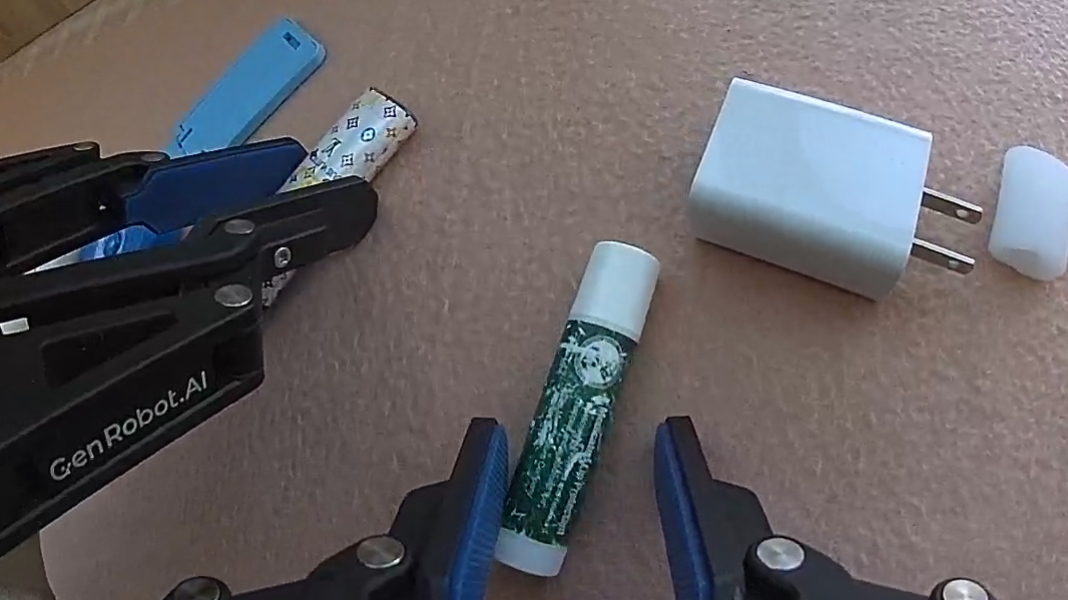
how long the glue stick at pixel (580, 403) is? Approximately 7.3 cm.
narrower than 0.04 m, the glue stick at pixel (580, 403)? Yes.
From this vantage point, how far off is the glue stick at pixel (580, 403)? Approximately 12.2 cm.
